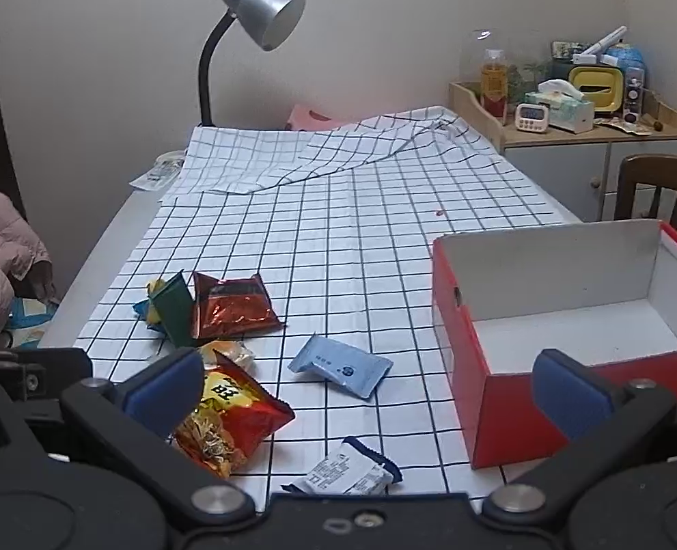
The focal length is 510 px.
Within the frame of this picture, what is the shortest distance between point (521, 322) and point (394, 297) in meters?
0.157

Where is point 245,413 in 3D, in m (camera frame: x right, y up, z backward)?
(-0.075, -0.111, -0.394)

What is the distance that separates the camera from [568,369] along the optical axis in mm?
108

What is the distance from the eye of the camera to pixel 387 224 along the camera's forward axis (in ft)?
2.613

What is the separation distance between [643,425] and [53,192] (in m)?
1.550

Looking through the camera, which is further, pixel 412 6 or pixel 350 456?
pixel 412 6

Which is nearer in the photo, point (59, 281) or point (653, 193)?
point (653, 193)

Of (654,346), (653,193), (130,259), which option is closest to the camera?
(654,346)

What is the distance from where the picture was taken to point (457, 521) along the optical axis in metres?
0.055

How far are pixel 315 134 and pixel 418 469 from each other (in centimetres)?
90.0

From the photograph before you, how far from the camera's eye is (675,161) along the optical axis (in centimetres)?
90.3

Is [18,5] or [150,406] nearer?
[150,406]

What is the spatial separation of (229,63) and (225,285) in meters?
0.870

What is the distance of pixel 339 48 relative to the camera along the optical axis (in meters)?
1.226

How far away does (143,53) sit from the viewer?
116.5cm

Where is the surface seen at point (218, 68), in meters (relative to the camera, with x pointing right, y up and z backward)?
(-0.318, 0.527, -1.218)

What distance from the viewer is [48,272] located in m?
1.178

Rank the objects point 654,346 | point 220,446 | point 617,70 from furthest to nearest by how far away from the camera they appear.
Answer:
1. point 617,70
2. point 654,346
3. point 220,446

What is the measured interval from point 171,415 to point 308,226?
2.318ft

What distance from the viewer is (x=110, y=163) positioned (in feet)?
4.253

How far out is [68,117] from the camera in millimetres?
1218

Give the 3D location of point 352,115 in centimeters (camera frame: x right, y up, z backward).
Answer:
(3.6, 42.7, -131.7)

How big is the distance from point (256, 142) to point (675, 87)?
1.140 meters
